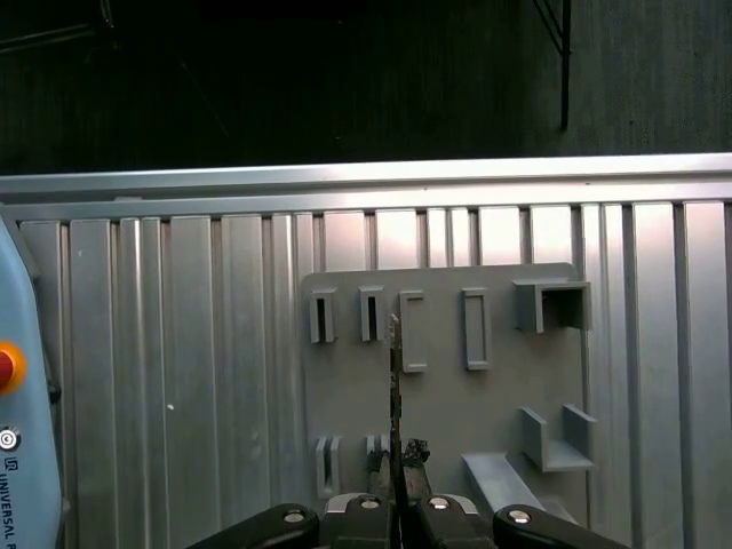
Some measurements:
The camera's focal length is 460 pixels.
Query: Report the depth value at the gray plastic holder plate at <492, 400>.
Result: It's 0.338 metres away.
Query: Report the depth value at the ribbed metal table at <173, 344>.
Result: Roughly 0.347 metres.
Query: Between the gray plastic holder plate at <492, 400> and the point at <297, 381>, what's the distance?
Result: Close to 0.147 metres.
